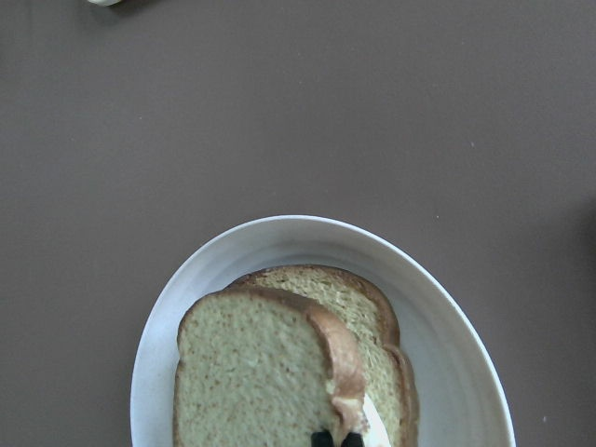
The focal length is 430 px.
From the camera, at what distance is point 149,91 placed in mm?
313

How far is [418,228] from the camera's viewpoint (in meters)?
0.212

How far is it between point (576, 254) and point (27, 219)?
0.399 m

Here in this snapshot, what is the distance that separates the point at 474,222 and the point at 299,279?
88mm

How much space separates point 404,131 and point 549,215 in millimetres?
78

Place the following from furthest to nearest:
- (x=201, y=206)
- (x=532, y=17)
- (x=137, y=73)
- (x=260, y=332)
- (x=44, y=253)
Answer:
(x=44, y=253) > (x=137, y=73) > (x=201, y=206) > (x=532, y=17) > (x=260, y=332)

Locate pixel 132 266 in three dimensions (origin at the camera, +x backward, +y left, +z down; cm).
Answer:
(-30.4, 11.7, 3.2)

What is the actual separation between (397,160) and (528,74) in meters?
0.070

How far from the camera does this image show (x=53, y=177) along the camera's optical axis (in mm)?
358

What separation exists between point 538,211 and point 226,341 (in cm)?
14.7

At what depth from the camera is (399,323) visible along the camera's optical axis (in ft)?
0.675

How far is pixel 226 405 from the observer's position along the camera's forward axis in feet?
0.595

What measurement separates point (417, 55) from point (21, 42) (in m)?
0.379

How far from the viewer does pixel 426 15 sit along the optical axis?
0.726ft

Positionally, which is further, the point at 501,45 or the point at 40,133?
the point at 40,133

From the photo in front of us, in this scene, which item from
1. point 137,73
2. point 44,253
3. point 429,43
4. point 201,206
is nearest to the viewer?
point 429,43

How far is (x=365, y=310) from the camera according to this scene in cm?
20.0

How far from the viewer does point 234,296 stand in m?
0.182

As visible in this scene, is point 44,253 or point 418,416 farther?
point 44,253

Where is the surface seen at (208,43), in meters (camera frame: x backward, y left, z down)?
(-0.291, 0.061, -0.121)

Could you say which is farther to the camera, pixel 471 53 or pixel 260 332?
pixel 471 53

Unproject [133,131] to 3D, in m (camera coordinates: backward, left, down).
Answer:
(-0.317, 0.122, -0.067)

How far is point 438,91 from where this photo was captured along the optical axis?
215 millimetres
